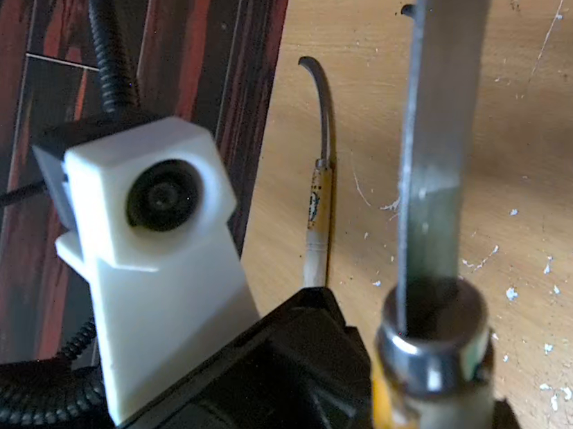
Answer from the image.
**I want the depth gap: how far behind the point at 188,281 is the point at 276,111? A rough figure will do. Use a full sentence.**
Depth-wise, the point at 276,111 exceeds the point at 188,281 by 51 centimeters.

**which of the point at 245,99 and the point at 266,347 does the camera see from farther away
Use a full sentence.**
Between the point at 266,347 and the point at 245,99, the one that lies farther from the camera is the point at 245,99.

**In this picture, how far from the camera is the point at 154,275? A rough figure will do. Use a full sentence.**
From where the picture was taken, the point at 154,275 is about 15 centimeters away.

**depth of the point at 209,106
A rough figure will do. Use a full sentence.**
Measured from the camera, the point at 209,106 is 75 centimeters away.

